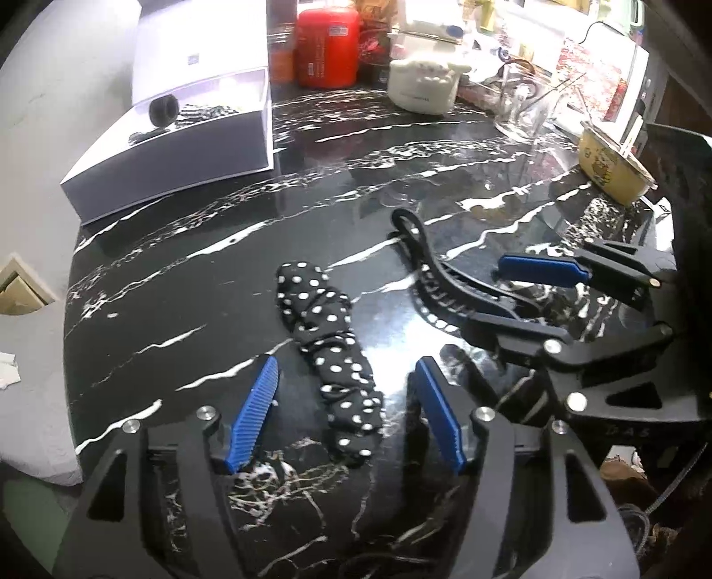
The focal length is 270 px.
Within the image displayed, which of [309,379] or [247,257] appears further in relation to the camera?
[247,257]

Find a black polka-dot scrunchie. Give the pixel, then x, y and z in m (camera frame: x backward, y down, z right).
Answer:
(332, 352), at (-0.107, 0.027, -0.006)

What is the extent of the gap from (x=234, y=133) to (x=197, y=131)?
3.1cm

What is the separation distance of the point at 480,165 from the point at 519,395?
231 mm

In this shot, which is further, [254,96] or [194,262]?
[254,96]

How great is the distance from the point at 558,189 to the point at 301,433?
0.35m

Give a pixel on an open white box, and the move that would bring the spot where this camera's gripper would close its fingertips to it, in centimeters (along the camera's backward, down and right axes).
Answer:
[178,134], offset (-3.0, -15.3, -13.2)

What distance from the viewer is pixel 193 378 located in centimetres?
11.7

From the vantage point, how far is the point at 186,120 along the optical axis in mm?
246

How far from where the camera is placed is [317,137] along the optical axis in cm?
25.5

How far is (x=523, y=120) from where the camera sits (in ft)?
0.97

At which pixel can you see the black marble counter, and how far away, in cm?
(223,250), 16.5 cm

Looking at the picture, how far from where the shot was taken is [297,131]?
0.869 feet

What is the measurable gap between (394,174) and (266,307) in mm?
155

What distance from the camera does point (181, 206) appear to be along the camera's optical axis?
191 millimetres

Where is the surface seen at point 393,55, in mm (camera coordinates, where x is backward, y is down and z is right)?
(-255, -295, 60)

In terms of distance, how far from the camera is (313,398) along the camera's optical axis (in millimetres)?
117

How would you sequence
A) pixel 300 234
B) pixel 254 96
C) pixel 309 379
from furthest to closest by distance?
pixel 254 96 → pixel 300 234 → pixel 309 379

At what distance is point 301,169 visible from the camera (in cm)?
21.8

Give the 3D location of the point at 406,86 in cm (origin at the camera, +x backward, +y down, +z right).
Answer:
(-27.1, -25.0, 7.6)

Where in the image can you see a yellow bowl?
(614, 165)
